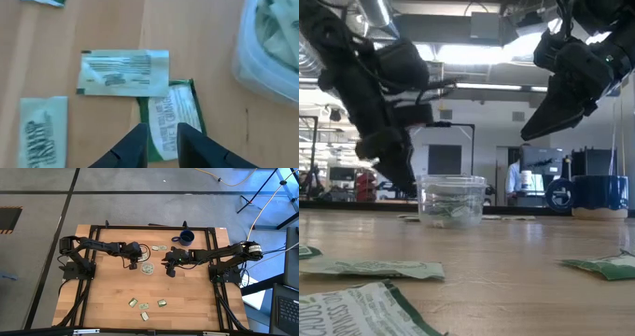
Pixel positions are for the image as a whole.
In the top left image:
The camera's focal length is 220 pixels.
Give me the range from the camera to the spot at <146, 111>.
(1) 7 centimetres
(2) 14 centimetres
2
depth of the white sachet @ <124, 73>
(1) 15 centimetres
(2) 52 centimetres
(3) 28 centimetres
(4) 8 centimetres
1
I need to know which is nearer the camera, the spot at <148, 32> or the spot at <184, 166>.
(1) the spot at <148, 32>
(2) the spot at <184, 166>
2
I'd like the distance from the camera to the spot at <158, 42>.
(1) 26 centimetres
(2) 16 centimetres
2
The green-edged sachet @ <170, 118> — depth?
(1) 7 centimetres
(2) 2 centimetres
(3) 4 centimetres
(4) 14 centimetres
4
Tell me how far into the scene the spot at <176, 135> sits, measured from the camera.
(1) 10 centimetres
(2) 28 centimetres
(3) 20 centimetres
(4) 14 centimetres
4
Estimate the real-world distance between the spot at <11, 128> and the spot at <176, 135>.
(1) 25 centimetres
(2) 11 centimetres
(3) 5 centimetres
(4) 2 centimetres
2
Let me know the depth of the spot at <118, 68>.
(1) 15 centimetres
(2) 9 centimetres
1
